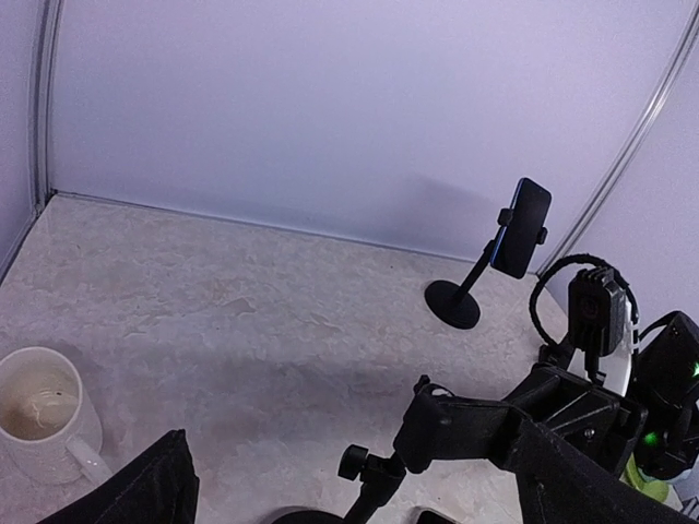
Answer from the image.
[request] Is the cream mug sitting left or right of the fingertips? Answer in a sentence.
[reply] To reach the cream mug, the hand has to go left.
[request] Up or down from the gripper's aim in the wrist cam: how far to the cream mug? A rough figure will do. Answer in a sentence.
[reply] The gripper's vertical error to the cream mug, expressed in its own frame, is 7 inches down.
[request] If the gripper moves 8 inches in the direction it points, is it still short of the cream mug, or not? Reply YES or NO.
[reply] NO
